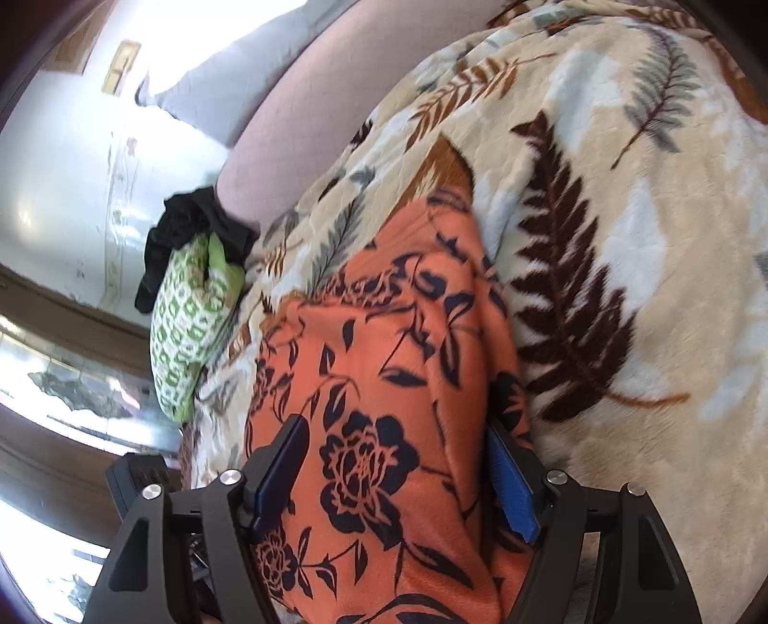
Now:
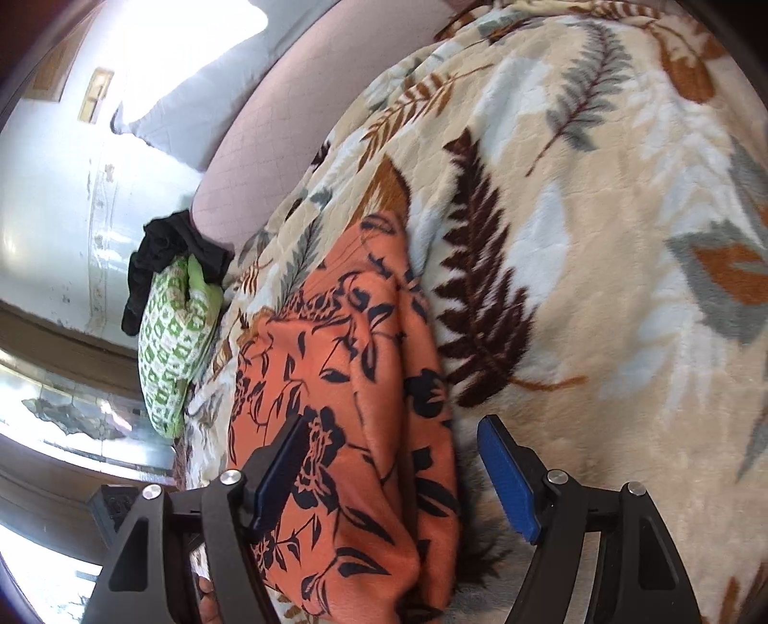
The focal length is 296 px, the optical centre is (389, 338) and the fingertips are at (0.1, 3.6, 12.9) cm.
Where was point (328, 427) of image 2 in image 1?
[392, 442]
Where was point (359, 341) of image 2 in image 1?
[434, 335]
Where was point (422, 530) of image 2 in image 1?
[496, 567]
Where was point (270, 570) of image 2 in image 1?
[291, 592]
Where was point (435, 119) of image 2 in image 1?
[498, 102]
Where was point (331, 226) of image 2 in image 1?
[375, 206]
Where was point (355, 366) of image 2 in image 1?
[433, 367]
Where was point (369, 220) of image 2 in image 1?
[437, 195]
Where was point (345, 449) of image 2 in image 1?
[419, 473]
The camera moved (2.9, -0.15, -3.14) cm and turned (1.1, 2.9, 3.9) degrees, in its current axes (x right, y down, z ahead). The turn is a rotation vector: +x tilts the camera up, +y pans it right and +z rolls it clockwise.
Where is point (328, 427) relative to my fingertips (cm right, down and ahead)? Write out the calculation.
In image 1: (392, 442)
Lens distortion: small
Corrected for the turn = (392, 442) rotated by (-1.1, -2.9, -3.9) degrees = (384, 449)
Shift in x = 384 - 328 = 56 px
Pixels from centre = 384 - 389 = -5 px
Depth = (focal length · move right - pixels from centre · move ahead) / shift = (296 · 2.9 - (-5) · (-3.14)) / 56 = (858.4 - 15.7) / 56 = 842.7 / 56 = 15.0 cm
Right of the camera ≈ -3.2 cm
Down from the camera ≈ 4.8 cm
From the fingertips = (right, down, depth) - fingertips = (-3.2, 4.8, 15.0) - (0.1, 3.6, 12.9) = (-3.3, 1.2, 2.1) cm
Would the fingertips close on that exact spot? no
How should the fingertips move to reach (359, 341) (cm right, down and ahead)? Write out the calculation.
In image 1: (434, 335)
Lens distortion: small
Corrected for the turn = (434, 335) rotated by (-1.1, -2.9, -3.9) degrees = (419, 338)
Shift in x = 419 - 359 = 60 px
Pixels from centre = 419 - 389 = 30 px
Depth = (focal length · move right - pixels from centre · move ahead) / shift = (296 · 2.9 - 30 · (-3.14)) / 60 = (858.4 - (-94.2)) / 60 = 952.6 / 60 = 15.9 cm
Right of the camera = (x - centre x) · depth / focal length = (359 - 389) · 15.9 / 296 = -1.6 cm
Down from the camera = (y - centre y) · depth / focal length = (341 - 338) · 15.9 / 296 = 0.2 cm
From the fingertips = (right, down, depth) - fingertips = (-1.6, 0.2, 15.9) - (0.1, 3.6, 12.9) = (-1.7, -3.4, 3.0) cm
Would the fingertips close on that exact spot? no
